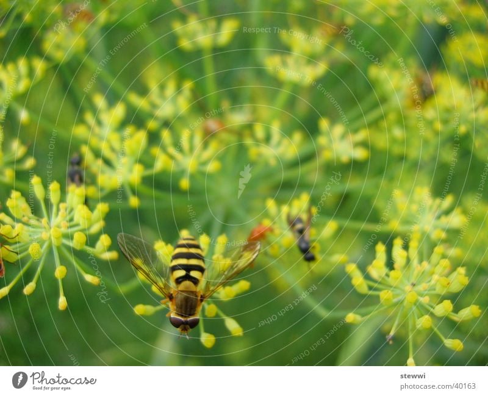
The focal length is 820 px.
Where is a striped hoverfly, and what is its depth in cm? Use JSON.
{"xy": [184, 274], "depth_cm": 12.2}
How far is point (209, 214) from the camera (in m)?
0.14
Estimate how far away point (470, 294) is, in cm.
14.5
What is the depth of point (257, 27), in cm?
15.2
